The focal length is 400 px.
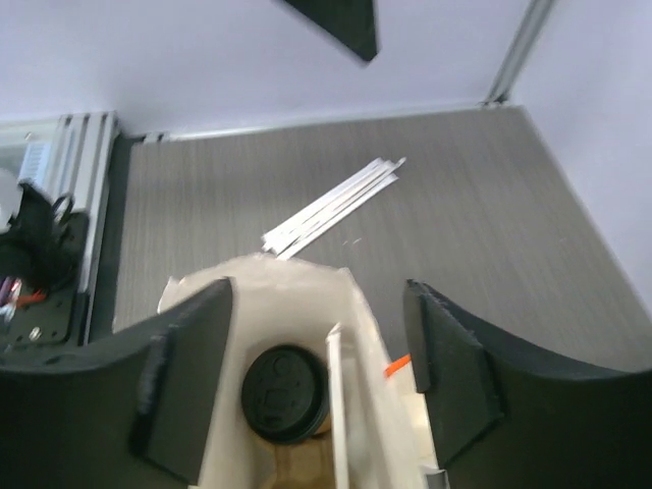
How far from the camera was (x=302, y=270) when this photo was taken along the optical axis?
0.838 feet

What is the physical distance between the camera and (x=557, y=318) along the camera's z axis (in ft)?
1.72

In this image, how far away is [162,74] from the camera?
649 millimetres

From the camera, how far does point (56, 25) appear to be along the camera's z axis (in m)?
0.56

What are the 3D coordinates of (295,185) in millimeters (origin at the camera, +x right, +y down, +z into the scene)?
(-49, -91, 628)

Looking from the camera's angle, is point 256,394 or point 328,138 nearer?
point 256,394

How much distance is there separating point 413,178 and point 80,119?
580 mm

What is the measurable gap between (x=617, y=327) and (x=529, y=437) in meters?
0.58

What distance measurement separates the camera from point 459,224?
1.962 feet

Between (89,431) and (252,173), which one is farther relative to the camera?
(252,173)

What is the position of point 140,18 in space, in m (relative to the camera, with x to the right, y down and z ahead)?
(-0.270, -0.325, 0.570)

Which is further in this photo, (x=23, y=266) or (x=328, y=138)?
(x=328, y=138)

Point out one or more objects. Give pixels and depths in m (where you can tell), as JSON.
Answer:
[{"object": "white wrapped straw", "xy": [335, 409]}, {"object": "takeout coffee", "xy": [287, 391], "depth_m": 0.354}, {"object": "open paper bag", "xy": [256, 273], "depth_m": 0.263}]

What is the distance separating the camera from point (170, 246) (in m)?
0.57

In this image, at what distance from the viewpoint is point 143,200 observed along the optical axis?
1.991 feet

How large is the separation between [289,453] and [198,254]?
11.60 inches

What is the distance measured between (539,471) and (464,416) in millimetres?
28

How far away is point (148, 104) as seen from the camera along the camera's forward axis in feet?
2.27
